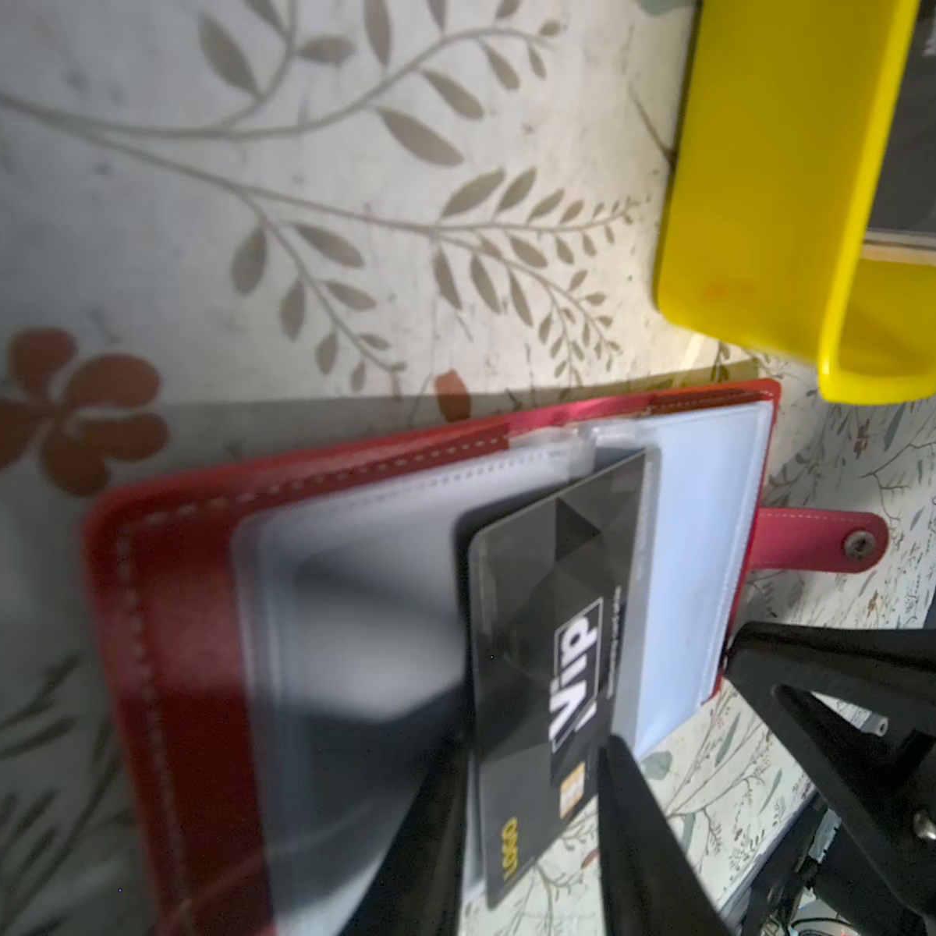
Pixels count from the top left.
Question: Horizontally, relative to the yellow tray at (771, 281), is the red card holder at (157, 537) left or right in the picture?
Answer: Left.

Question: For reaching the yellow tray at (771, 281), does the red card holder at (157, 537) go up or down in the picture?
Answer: Up.

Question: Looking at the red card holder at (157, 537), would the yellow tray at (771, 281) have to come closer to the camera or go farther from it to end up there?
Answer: Closer.

